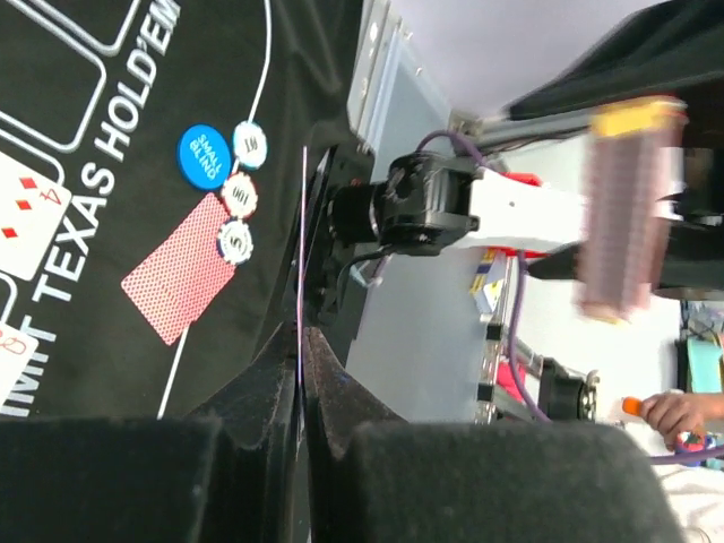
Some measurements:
The z-distance from the camera to point (518,187) is 45.0 cm.
The range from the camera to point (39,473) is 2.9 cm.
The real-world distance between point (39,473) and point (203,22) is approximately 43.1 cm.
